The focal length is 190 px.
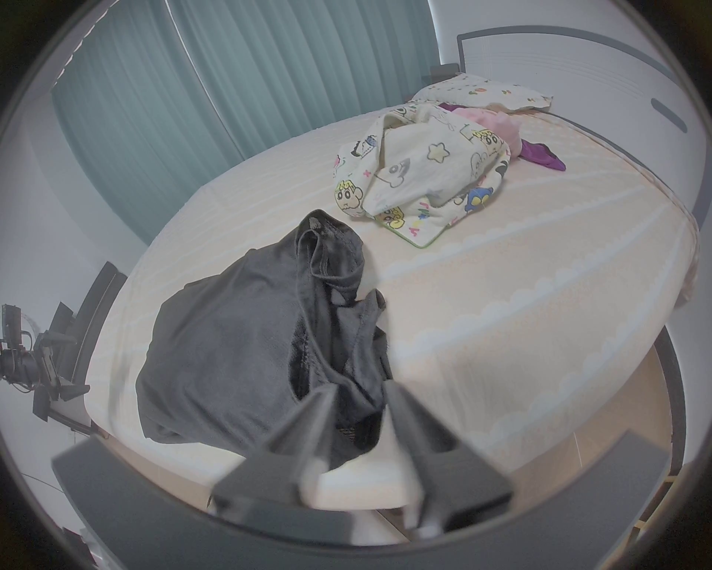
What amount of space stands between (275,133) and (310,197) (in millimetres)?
1405

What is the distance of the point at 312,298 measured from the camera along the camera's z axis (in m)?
0.168

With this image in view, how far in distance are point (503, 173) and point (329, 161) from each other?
383 millimetres

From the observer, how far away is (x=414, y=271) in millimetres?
172

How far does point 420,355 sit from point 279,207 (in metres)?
0.346

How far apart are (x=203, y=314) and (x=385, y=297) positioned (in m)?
0.230

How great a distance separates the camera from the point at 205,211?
0.525 m

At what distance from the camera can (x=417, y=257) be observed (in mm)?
181

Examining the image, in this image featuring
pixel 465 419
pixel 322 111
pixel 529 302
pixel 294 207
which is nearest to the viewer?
pixel 465 419

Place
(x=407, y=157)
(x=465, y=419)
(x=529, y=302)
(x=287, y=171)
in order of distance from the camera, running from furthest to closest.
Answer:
1. (x=287, y=171)
2. (x=407, y=157)
3. (x=529, y=302)
4. (x=465, y=419)

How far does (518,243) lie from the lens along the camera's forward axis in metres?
0.155

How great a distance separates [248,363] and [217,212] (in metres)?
0.505

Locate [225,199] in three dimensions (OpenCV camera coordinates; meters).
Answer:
(-0.423, -0.279, 0.520)

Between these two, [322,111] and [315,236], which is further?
[322,111]

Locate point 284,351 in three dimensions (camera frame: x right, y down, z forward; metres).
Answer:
(-0.063, 0.059, 0.162)

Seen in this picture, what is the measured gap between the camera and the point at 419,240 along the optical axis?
0.190m

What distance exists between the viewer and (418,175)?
16.6 centimetres

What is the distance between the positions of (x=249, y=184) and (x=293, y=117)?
1.077 m

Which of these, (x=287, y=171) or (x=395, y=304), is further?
(x=287, y=171)

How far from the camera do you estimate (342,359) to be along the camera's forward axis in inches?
5.89

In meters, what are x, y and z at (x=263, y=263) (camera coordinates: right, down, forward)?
(-0.111, -0.027, 0.220)

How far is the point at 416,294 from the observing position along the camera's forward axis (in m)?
0.157
